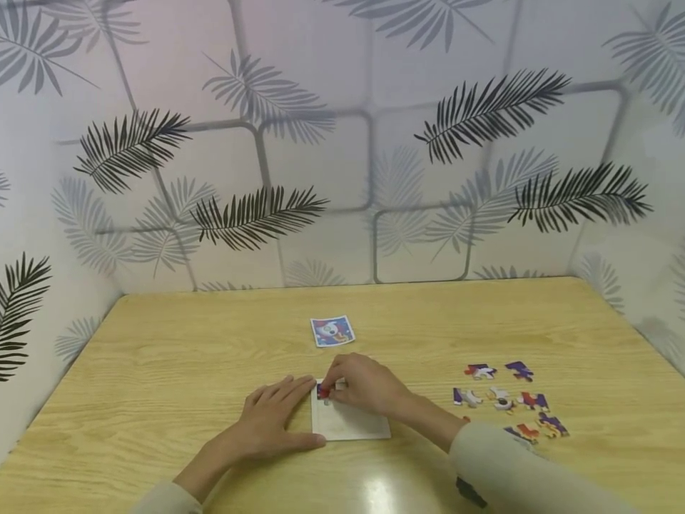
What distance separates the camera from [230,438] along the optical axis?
440 millimetres

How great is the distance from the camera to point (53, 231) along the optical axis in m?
0.594

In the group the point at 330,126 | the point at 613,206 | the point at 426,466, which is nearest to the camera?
the point at 426,466

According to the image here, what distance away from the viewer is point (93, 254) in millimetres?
704

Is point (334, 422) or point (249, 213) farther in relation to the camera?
point (249, 213)

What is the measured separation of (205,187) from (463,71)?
47.2 cm

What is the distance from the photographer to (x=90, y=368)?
617mm

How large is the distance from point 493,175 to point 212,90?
19.67 inches

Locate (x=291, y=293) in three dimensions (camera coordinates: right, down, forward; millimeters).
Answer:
(-111, 87, 797)

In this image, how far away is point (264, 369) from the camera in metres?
0.616

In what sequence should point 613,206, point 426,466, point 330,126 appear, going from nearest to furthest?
point 426,466
point 330,126
point 613,206

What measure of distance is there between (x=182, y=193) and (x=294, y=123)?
252 mm

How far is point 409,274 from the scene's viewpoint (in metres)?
0.804

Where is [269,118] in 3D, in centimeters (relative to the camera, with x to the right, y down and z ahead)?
(-12.1, -25.4, 60.3)

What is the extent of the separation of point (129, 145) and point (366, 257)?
1.643ft

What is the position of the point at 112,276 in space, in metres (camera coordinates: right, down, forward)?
(-0.513, 0.050, 0.770)

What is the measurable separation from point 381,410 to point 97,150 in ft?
2.110

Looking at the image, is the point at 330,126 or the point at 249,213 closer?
the point at 330,126

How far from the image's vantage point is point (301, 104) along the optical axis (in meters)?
0.590

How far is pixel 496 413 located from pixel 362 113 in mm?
546

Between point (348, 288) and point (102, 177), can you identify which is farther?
point (348, 288)

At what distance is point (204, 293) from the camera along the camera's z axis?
80.0 cm

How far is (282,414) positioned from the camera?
0.504 metres
